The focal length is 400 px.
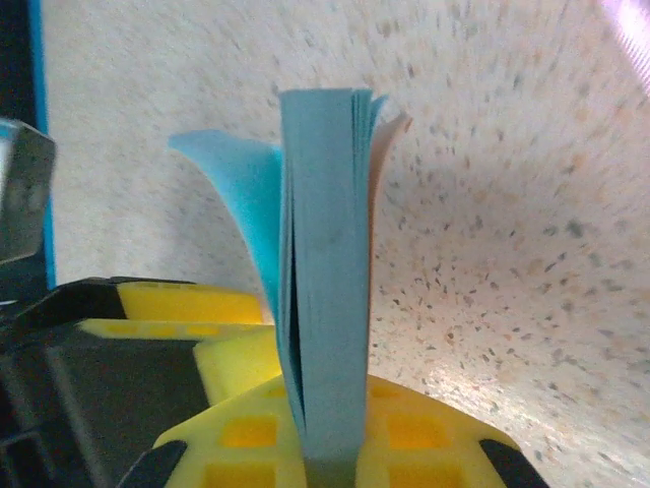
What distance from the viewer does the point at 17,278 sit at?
53.0cm

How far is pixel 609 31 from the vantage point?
98 mm

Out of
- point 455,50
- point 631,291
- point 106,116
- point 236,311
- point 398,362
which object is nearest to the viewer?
point 631,291

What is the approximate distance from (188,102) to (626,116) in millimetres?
216

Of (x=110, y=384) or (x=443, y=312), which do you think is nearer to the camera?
(x=110, y=384)

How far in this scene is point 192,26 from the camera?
0.740ft

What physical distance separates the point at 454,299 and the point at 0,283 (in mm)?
612

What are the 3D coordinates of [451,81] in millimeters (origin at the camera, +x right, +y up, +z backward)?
(40, 53, -127)

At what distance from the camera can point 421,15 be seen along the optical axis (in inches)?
5.17

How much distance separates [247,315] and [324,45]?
0.125 meters

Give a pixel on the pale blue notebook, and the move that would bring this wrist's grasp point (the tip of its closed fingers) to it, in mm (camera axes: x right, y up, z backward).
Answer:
[325, 254], offset (-2, 34, 39)

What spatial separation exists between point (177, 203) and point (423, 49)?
0.183 meters

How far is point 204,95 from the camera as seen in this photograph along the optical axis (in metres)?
0.224

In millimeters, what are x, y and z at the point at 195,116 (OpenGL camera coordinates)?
(-77, 77, -232)

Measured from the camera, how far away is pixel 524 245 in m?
0.116

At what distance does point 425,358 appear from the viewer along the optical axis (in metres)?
0.143

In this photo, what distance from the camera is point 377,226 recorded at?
0.151m
